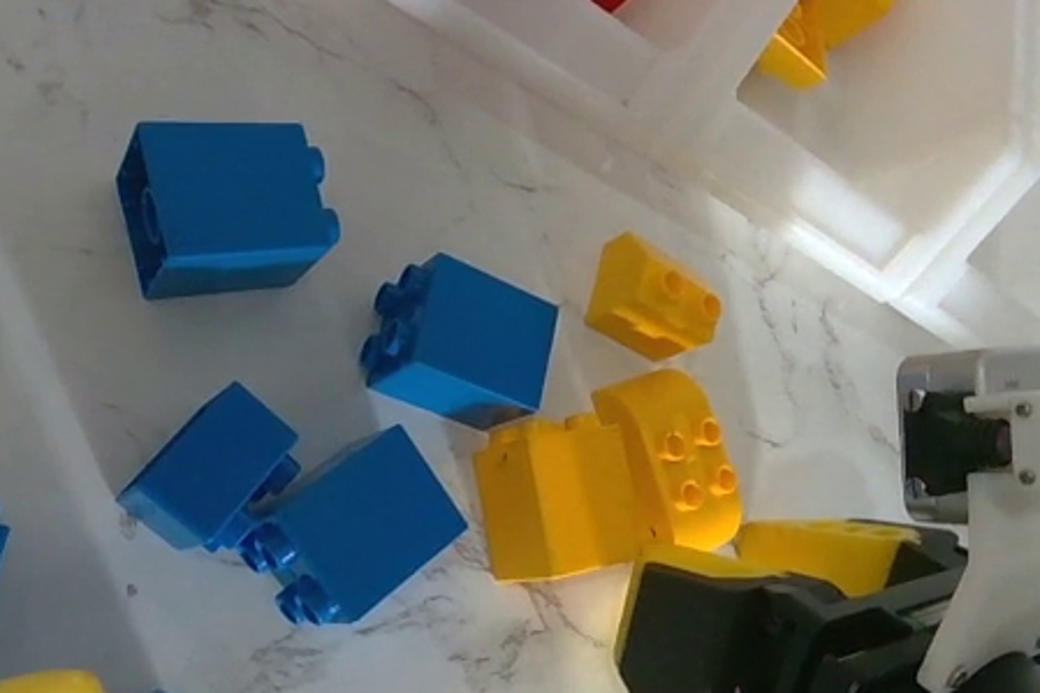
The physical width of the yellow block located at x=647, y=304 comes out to 42 mm.
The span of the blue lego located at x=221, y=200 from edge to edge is 47 mm.
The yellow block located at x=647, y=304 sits 278 mm from the camera.
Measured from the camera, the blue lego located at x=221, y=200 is 205 mm away.
